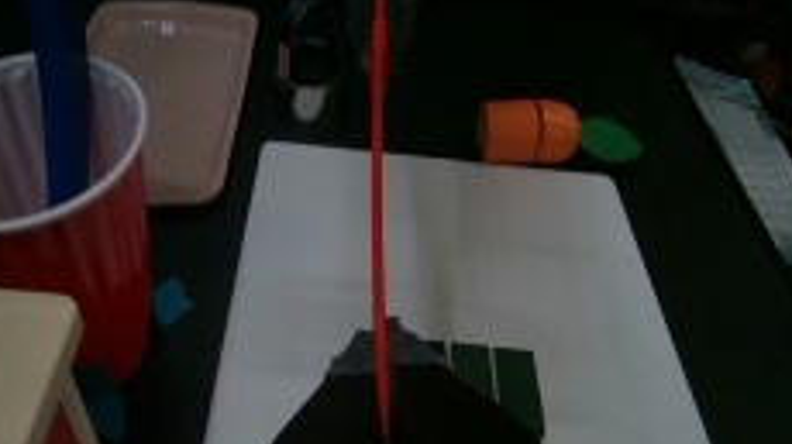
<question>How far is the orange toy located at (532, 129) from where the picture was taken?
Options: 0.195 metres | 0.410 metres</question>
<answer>0.410 metres</answer>
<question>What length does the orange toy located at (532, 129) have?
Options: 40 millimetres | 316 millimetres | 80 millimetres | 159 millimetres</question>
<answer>80 millimetres</answer>
